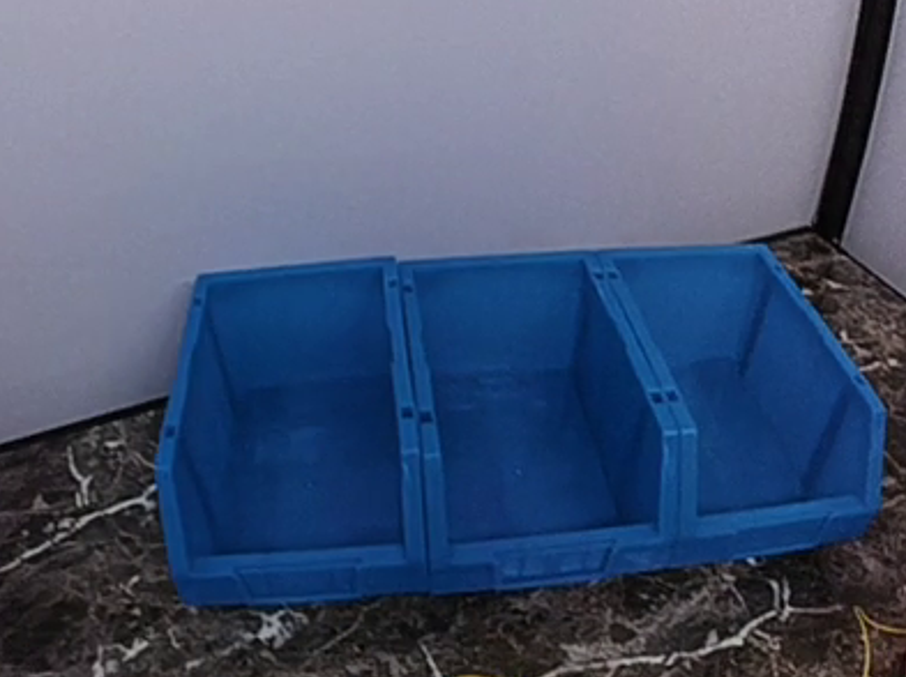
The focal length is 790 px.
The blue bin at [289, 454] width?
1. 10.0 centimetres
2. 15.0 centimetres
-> 2
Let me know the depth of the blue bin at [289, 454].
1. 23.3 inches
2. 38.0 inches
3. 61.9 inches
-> 1
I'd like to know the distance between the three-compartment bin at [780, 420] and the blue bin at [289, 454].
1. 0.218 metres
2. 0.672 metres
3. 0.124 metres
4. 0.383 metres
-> 4
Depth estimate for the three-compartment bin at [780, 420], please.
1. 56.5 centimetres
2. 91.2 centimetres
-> 1
